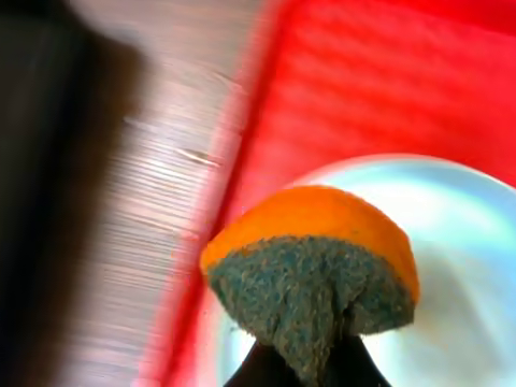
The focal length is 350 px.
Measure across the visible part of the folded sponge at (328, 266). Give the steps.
Real span ≈ 4.5 cm
Edges: (242, 328), (393, 221)
Span in the image = √((393 - 242)² + (328 - 221)²) = 185 px
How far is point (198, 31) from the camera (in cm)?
20.4
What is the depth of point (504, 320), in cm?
17.5
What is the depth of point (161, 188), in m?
0.194
